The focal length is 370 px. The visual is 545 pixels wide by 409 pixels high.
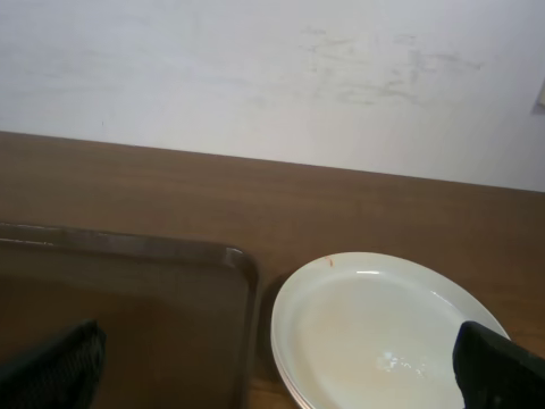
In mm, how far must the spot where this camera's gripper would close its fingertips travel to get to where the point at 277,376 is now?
202

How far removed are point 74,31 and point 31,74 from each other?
0.111 meters

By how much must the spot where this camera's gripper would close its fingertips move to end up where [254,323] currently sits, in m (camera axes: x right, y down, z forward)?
(-0.016, 0.065, 0.213)

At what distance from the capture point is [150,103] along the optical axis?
60.6cm

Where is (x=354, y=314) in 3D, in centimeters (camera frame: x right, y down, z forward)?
(7.3, 9.7, 32.6)

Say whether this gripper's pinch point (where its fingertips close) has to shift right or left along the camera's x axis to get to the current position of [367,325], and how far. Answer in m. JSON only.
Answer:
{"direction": "right", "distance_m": 0.081}

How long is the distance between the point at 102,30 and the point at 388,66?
436mm

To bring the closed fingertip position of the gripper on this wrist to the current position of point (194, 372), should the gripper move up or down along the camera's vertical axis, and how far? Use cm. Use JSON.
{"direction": "down", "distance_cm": 8.9}

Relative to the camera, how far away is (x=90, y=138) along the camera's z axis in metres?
0.645

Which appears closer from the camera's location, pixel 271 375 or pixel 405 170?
pixel 271 375

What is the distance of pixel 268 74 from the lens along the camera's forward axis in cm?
56.7

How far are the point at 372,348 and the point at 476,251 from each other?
8.76 inches

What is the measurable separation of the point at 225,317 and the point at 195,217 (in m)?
0.172

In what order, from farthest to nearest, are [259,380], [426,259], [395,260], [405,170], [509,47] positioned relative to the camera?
[405,170] > [509,47] > [426,259] > [395,260] > [259,380]

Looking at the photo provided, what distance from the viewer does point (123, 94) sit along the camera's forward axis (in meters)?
0.602

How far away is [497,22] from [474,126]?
149 millimetres

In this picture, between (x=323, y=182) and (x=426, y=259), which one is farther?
(x=323, y=182)

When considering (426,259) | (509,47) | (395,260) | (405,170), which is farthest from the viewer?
(405,170)

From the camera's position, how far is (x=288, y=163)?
63.2 centimetres

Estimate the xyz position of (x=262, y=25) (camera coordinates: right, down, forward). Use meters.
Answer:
(-0.014, -0.261, 0.535)

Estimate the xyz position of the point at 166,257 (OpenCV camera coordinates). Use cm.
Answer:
(-10.9, 5.4, 38.2)

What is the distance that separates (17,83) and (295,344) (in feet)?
2.054

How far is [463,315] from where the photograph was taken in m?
0.321

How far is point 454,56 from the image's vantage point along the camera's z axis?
20.82 inches

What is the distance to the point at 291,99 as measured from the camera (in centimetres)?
58.2

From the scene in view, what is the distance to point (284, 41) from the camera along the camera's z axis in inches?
21.39
